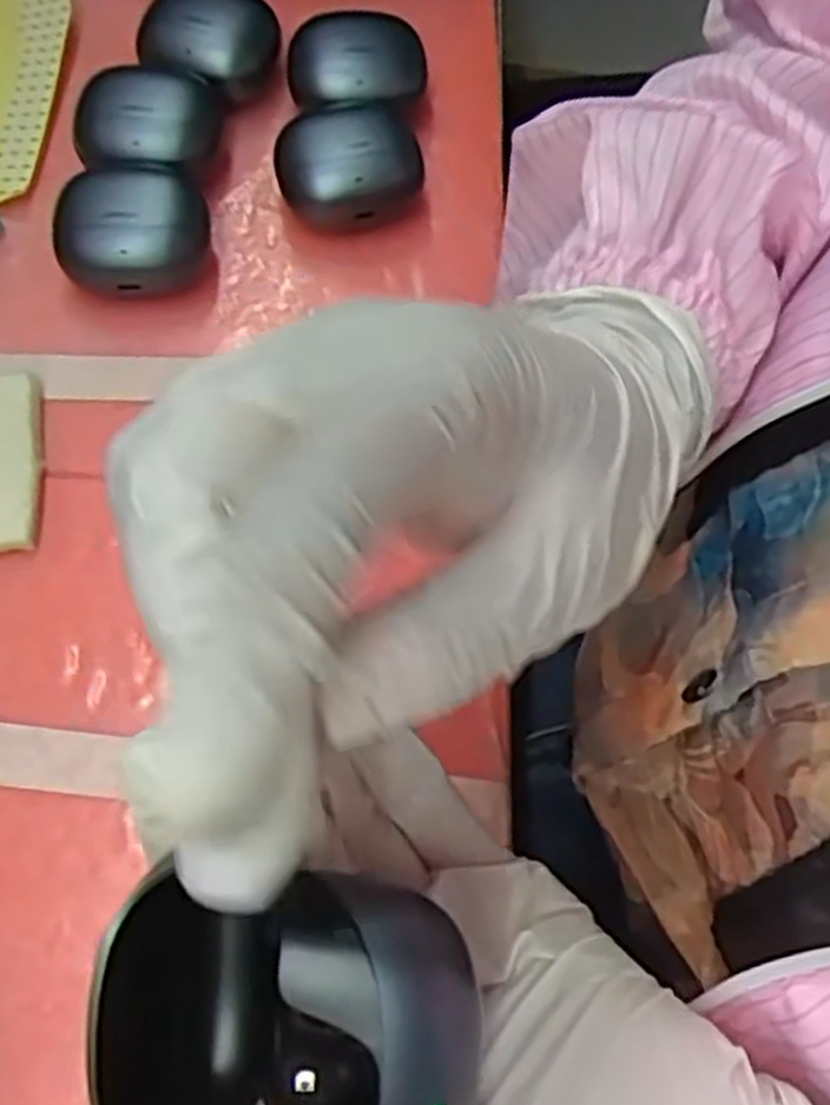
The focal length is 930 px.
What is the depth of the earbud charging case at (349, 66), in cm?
38.3
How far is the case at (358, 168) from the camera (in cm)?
36.5
